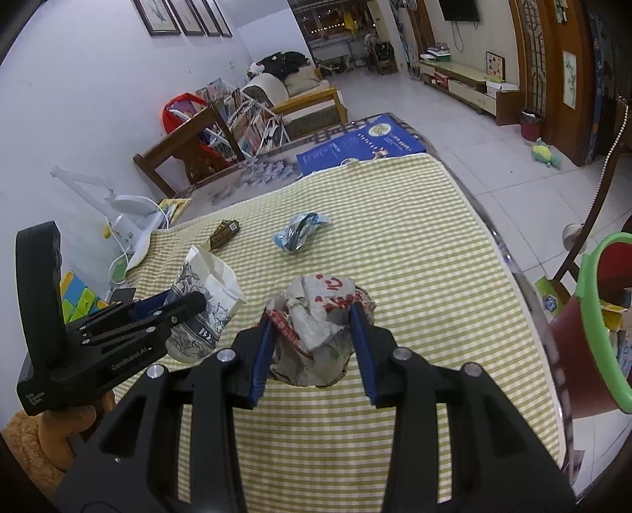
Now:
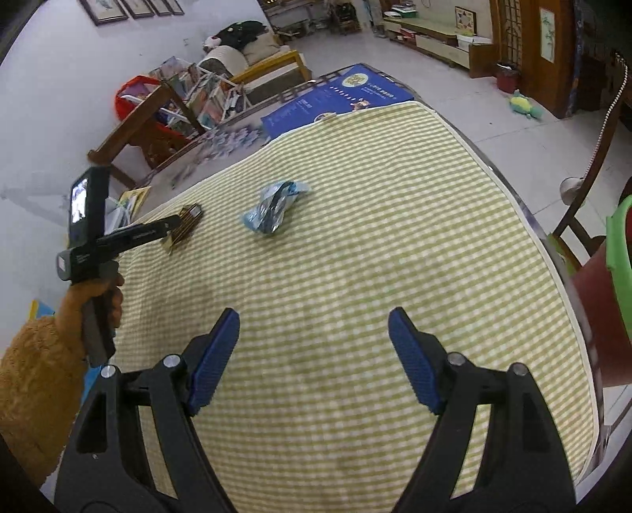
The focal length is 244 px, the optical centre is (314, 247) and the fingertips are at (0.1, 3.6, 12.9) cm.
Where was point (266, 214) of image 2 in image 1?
[293, 236]
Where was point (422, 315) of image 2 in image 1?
[403, 332]
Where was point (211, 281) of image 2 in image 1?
[241, 283]
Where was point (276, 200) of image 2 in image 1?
[301, 226]
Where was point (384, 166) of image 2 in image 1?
[391, 208]
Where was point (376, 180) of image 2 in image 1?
[383, 218]
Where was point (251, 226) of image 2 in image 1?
[279, 244]
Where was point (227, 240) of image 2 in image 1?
[258, 253]
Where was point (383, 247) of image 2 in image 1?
[379, 270]
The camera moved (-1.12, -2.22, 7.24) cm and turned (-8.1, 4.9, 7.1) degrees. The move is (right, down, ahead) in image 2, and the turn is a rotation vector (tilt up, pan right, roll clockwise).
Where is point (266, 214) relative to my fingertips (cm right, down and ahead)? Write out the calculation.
In image 1: (293, 236)
Lens distortion: small
Without the rotation = (293, 236) rotated by (8.1, -4.9, -7.1) degrees = (268, 205)
Shift in y = 205 - 214 = -9 px, too small to triangulate
Depth: about 26.5 cm
Right of the camera = (x - centre x) * depth / focal length = (266 - 314) * 26.5 / 244 = -5.2 cm
Down from the camera = (y - centre y) * depth / focal length = (214 - 247) * 26.5 / 244 = -3.6 cm
Offset = (right, down, depth) - fingertips = (-5.2, -3.6, 26.5) - (0.1, 3.6, 12.9) = (-5.3, -7.2, 13.6) cm
Would the fingertips close on that exact spot? no
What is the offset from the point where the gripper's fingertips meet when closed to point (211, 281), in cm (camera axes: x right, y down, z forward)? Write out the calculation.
In image 1: (241, 283)
Lens distortion: small
Without the rotation = (241, 283) rotated by (8.1, -4.9, -7.1) degrees = (222, 259)
Shift in y = 259 - 281 = -22 px
Pixels from centre = 259 - 247 = 12 px
Depth = (focal length * move down - pixels from centre * move ahead) / shift = (244 * (-2.22) - 12 * 7.24) / (-22) = (-541.68 - 86.88) / (-22) = -628.56 / (-22) = 28.6 cm
Right of the camera: about -12.9 cm
Down from the camera: about 4.4 cm
Offset = (right, down, depth) - fingertips = (-12.9, 4.4, 28.6) - (0.1, 3.6, 12.9) = (-13.0, 0.8, 15.7) cm
Would the fingertips close on that exact spot? no
